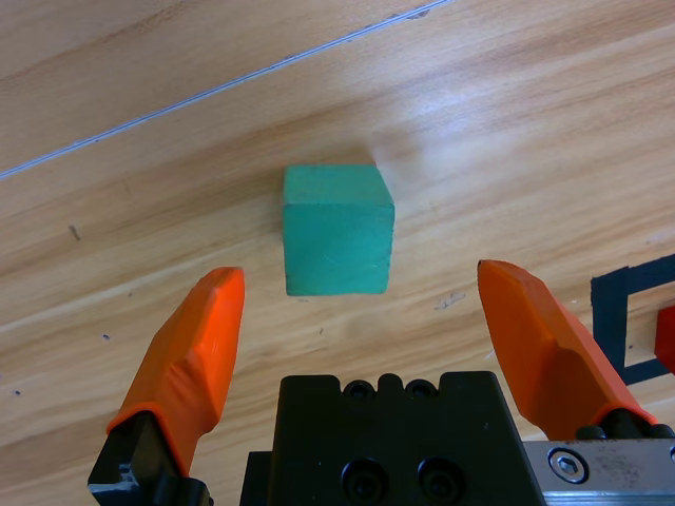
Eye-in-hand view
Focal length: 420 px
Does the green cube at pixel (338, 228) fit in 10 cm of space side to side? yes
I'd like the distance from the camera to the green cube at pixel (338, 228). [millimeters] 150
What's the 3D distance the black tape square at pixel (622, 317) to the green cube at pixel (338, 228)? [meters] 0.196
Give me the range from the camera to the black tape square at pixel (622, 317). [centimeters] 24.0
